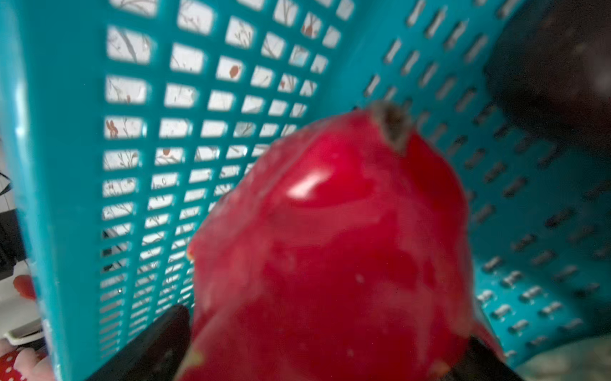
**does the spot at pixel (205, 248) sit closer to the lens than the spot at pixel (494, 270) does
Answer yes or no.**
yes

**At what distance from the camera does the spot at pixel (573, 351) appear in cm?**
10.5 cm

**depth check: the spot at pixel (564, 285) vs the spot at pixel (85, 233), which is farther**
the spot at pixel (564, 285)

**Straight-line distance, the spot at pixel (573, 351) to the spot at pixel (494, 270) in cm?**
4.2 cm

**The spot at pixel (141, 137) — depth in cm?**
7.1 cm

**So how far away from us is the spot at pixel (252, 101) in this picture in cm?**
9.0 cm

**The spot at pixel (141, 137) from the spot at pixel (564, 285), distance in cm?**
16.8 cm

